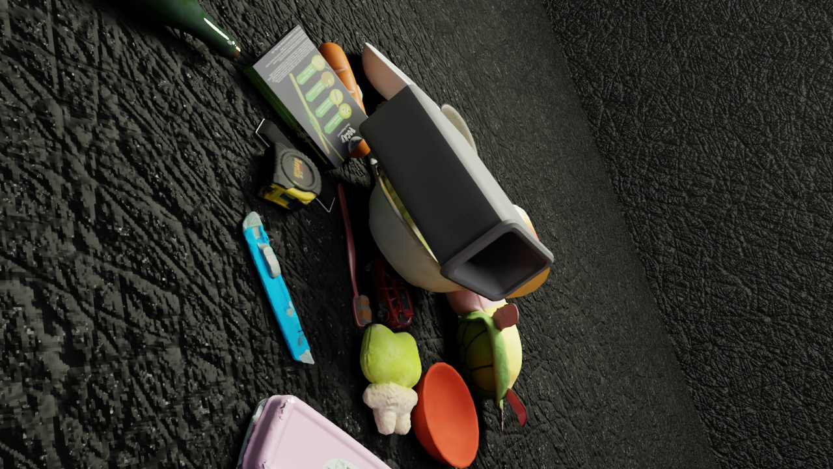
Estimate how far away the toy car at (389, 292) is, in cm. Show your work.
Opposite edges: (381, 257), (400, 329)
True size parallel to the image plane ≈ 9.0 cm
Size in pixels = √((400 − 381)² + (329 − 257)²) = 74 px
Focal length ≈ 600 px
Distance = focal length × true size / size in pixels = 600 × 9.0 / 74 = 73.0 cm
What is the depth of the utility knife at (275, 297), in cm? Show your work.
Opposite edges: (247, 214), (305, 363)
True size parallel to the image plane ≈ 15.2 cm
Size in pixels = √((305 − 247)² + (363 − 214)²) = 160 px
Distance = focal length × true size / size in pixels = 600 × 15.2 / 160 = 57.0 cm
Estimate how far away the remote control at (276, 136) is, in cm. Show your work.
Opposite edges: (259, 123), (333, 203)
True size parallel to the image plane ≈ 12.3 cm
Size in pixels = √((333 − 259)² + (203 − 123)²) = 109 px
Distance = focal length × true size / size in pixels = 600 × 12.3 / 109 = 67.7 cm
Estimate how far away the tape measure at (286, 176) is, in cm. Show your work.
Opposite edges: (263, 166), (320, 192)
True size parallel to the image plane ≈ 6.6 cm
Size in pixels = √((320 − 263)² + (192 − 166)²) = 63 px
Distance = focal length × true size / size in pixels = 600 × 6.6 / 63 = 62.9 cm
